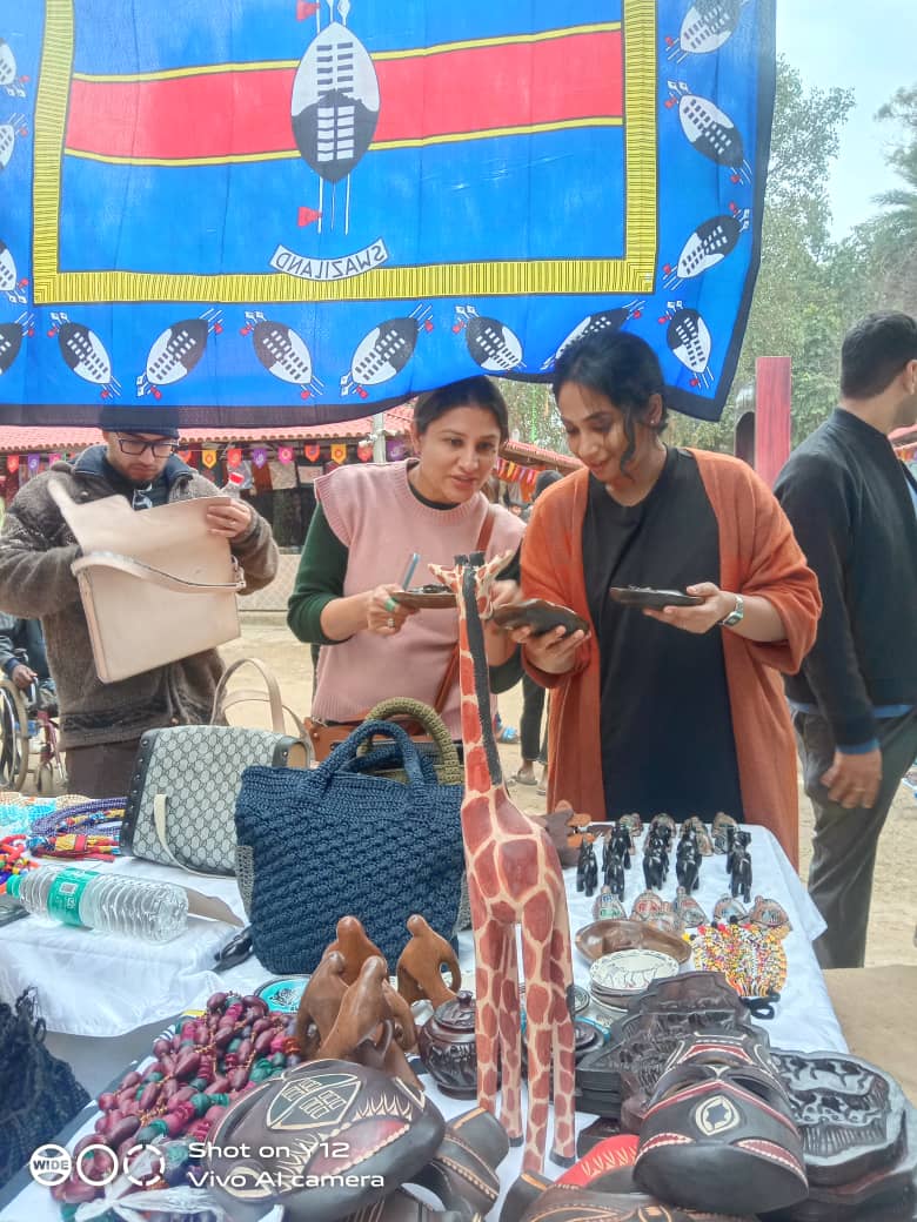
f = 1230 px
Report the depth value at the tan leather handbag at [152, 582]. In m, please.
2.277
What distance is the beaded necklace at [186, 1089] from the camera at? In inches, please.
51.2
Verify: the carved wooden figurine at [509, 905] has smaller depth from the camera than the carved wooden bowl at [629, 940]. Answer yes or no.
yes
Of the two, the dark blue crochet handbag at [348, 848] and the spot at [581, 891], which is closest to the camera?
dark blue crochet handbag at [348, 848]
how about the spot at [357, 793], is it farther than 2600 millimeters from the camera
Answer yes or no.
no
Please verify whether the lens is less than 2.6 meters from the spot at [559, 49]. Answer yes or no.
yes
